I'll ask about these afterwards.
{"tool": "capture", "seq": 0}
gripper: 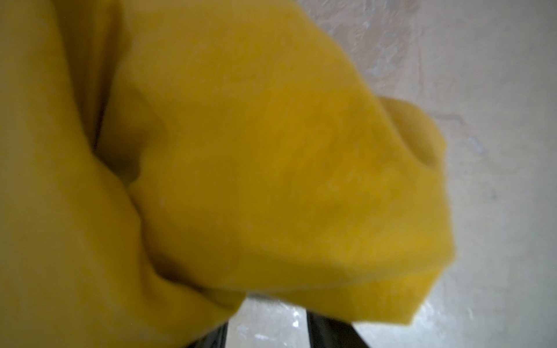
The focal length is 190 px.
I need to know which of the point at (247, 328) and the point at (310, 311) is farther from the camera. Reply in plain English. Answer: I think the point at (247, 328).
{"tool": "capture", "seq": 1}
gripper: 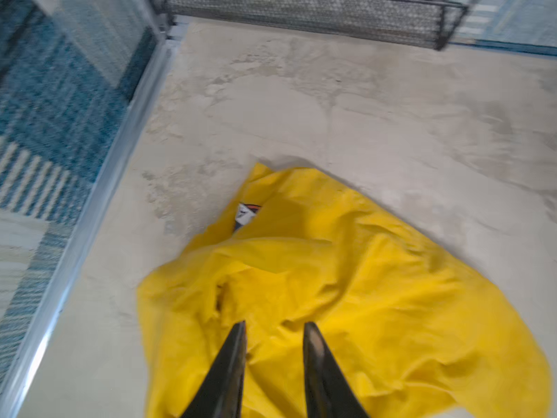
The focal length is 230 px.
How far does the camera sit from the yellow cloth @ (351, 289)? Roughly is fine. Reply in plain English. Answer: 22 centimeters, roughly.
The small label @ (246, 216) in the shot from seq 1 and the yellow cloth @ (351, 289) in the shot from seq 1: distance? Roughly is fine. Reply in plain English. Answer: Around 13 centimeters, point to point.
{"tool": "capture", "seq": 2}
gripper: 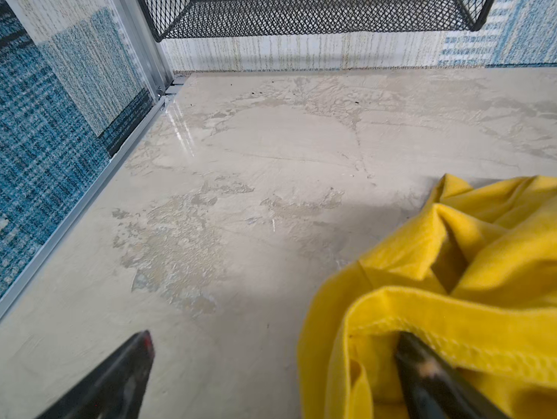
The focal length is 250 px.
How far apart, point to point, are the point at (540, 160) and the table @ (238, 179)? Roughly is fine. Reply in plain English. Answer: I'd say 28 centimeters.
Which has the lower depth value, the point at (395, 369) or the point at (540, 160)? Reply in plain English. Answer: The point at (395, 369).
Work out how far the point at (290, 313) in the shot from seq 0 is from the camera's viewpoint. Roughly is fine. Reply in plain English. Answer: Roughly 11 centimeters from the viewpoint.
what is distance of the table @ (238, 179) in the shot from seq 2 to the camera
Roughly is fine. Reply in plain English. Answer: Approximately 26 centimeters.
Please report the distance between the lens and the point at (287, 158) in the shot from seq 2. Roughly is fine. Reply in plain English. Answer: The camera is 27 centimeters from the point at (287, 158) in the shot from seq 2.
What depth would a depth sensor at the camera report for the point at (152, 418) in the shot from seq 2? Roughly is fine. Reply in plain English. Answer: About 15 centimeters from the camera.
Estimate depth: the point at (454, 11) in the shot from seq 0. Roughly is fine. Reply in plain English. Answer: Maybe 9 centimeters.
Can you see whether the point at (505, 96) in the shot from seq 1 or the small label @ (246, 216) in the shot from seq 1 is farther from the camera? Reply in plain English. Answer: That's the point at (505, 96) in the shot from seq 1.
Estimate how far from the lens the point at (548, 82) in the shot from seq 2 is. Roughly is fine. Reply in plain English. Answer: The camera is 31 centimeters from the point at (548, 82) in the shot from seq 2.
